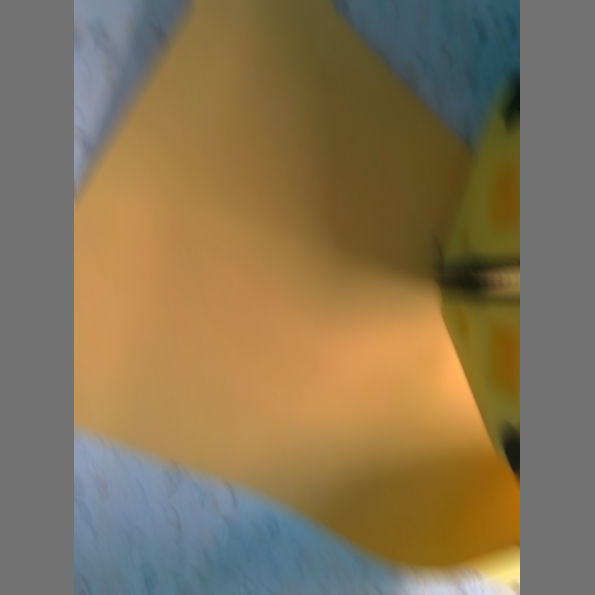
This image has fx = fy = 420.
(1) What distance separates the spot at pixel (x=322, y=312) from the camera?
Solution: The z-distance from the camera to the spot at pixel (x=322, y=312) is 9 cm.
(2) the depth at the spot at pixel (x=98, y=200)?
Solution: In this image, the depth of the spot at pixel (x=98, y=200) is roughly 7 cm.
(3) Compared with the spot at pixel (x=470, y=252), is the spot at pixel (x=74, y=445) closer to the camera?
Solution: no
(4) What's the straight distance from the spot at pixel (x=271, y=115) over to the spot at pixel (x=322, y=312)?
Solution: Between the spot at pixel (x=271, y=115) and the spot at pixel (x=322, y=312), the distance is 4 cm.
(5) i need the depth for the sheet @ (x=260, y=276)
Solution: The distance from the camera to the sheet @ (x=260, y=276) is 8 cm.
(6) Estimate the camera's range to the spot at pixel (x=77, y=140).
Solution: Looking through the camera, the spot at pixel (x=77, y=140) is about 7 cm away.
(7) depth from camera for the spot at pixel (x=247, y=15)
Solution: The spot at pixel (x=247, y=15) is at a depth of 6 cm.
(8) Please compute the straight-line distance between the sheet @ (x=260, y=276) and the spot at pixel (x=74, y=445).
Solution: Straight-line distance, the sheet @ (x=260, y=276) to the spot at pixel (x=74, y=445): 6 cm.
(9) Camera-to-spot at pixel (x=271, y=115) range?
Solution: The distance between the lens and the spot at pixel (x=271, y=115) is 7 cm.
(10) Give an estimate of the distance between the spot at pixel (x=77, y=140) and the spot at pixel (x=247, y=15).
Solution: The Euclidean distance from the spot at pixel (x=77, y=140) to the spot at pixel (x=247, y=15) measures 3 cm.
